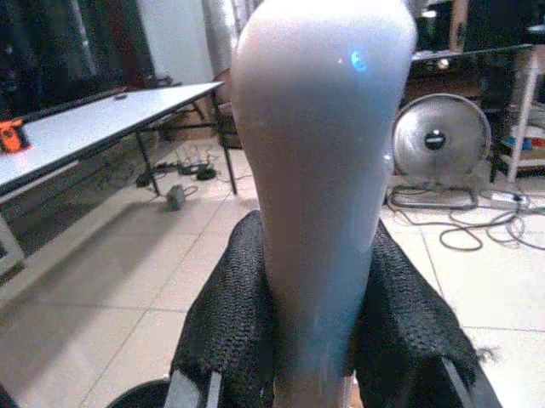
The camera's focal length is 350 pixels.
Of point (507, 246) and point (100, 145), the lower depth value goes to point (100, 145).
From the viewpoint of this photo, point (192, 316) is 6.5 cm away.
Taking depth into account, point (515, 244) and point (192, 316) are 151.8 cm apart.
